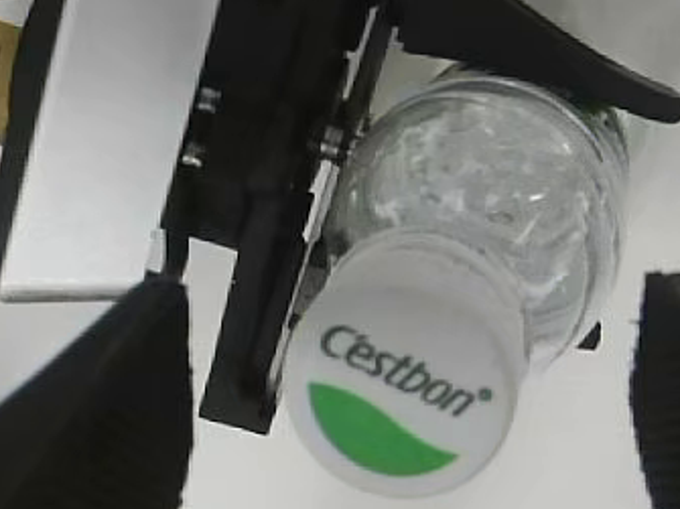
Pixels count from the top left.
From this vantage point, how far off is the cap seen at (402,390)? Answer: 12.4 centimetres
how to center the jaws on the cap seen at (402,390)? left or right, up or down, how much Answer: Left 0.2 centimetres and down 0.6 centimetres
